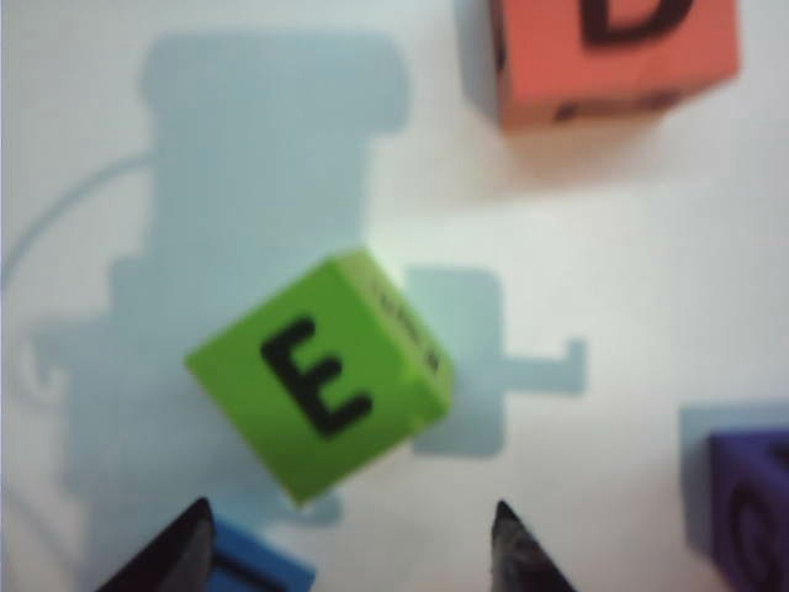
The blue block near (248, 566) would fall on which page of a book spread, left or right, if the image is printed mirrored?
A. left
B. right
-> B.
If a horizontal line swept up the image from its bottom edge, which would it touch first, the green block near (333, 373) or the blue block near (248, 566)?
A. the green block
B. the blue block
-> B.
